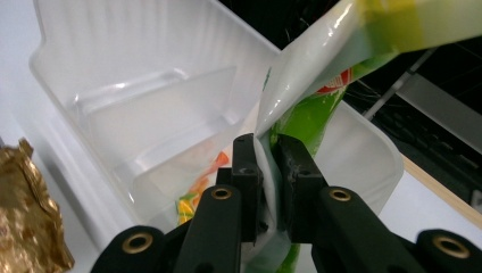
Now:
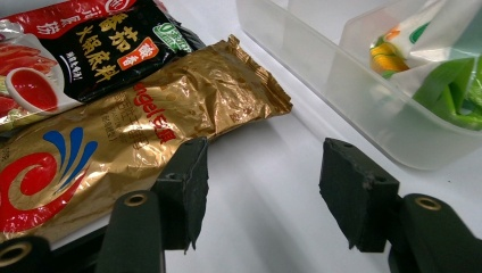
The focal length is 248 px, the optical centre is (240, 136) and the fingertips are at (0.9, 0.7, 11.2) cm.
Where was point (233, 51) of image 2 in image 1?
[21, 165]
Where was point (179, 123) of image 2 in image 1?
out of view
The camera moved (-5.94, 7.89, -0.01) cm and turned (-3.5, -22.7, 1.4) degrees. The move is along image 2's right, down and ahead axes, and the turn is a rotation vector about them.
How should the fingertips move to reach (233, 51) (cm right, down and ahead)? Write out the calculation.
In image 1: (21, 165)
Lens distortion: small
Corrected for the turn = (21, 165) rotated by (3.5, 22.7, -1.4) degrees = (157, 148)
Disparity in y = 148 − 51 = 97 px
Pixels from centre = 148 − 136 = 12 px
Depth = (focal length × move down − pixels from centre × move ahead) / disparity = (248 × 7.89 − 12 × (-0.01)) / 97 = (1956.72 − (-0.12)) / 97 = 1956.84 / 97 = 20.2 cm
Right of the camera = (x − centre x) × depth / focal length = (233 − 240) × 20.2 / 248 = -0.6 cm
Down from the camera = (y − centre y) × depth / focal length = (51 − 136) × 20.2 / 248 = -6.9 cm
From the fingertips = (right, down, depth) − fingertips = (-0.6, -6.9, 20.2) − (0.9, 0.7, 11.2) = (-1.5, -7.6, 9.0) cm
If I closed now, would that point be between the fingertips? no
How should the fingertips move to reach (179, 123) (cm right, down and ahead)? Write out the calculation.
In image 1: out of view, so can't triangulate
Depth ≈ 14.9 cm
Right of the camera = (x − centre x) × depth / focal length = (179 − 240) × 14.9 / 248 = -3.7 cm
Down from the camera = (y − centre y) × depth / focal length = (123 − 136) × 14.9 / 248 = -0.8 cm
From the fingertips = (right, down, depth) − fingertips = (-3.7, -0.8, 14.9) − (0.9, 0.7, 11.2) = (-4.6, -1.5, 3.7) cm
If I closed now, would that point be between the fingertips? no
